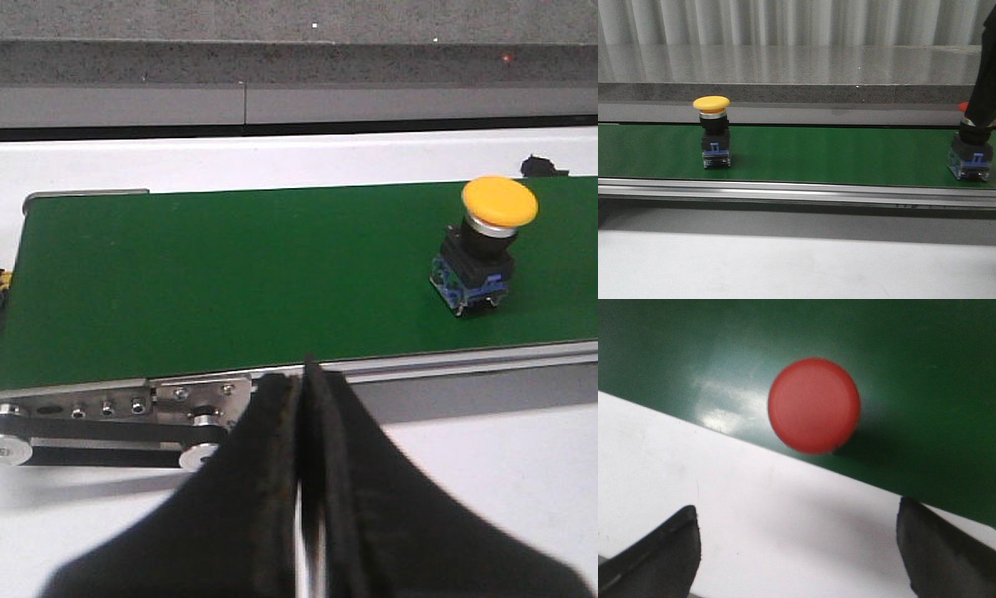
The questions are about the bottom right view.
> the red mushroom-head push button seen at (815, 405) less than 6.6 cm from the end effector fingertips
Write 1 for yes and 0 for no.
1
